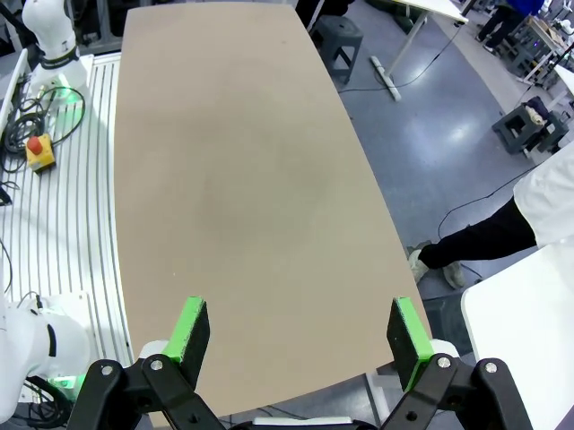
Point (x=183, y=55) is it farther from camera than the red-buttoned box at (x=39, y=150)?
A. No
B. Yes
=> B
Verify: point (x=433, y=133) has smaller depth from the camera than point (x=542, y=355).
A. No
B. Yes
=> A
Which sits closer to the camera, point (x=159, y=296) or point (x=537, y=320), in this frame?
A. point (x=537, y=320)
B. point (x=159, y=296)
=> B
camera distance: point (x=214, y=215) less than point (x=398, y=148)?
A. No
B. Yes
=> B
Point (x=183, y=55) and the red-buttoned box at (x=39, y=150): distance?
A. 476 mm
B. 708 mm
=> A
